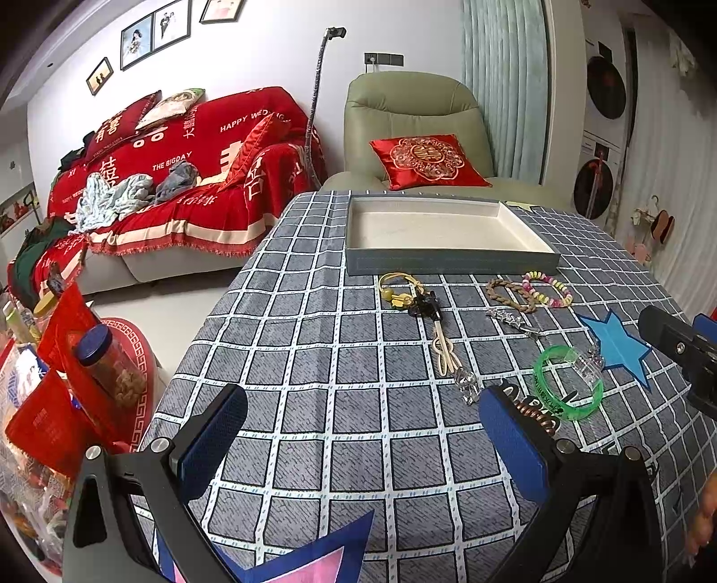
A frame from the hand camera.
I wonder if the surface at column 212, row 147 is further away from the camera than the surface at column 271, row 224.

yes

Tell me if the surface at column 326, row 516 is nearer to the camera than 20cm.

yes

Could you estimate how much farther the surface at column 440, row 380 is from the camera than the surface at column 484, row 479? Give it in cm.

Looks like 6.7cm.

